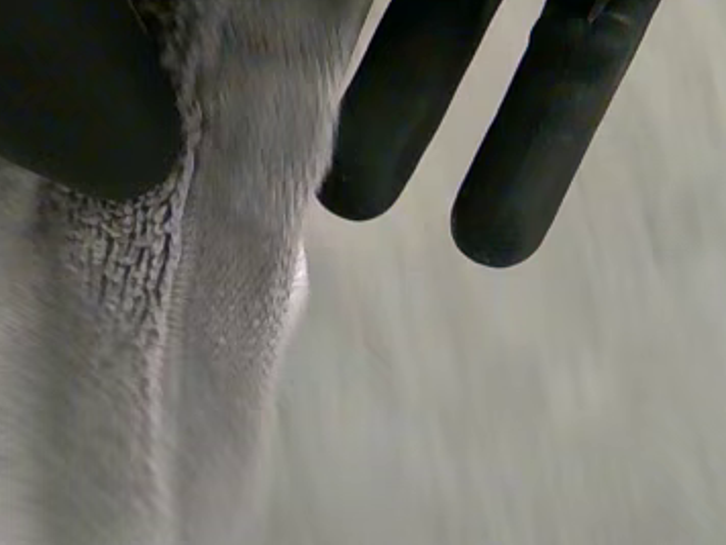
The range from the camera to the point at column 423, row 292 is 64.9 cm.
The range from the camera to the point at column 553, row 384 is 66.2 cm.
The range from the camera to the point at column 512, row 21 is 56.0 cm.
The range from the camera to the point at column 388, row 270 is 64.6 cm.
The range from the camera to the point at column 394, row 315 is 66.1 cm.
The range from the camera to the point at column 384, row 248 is 64.0 cm.
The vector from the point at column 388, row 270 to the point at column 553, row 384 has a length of 15.8 cm.
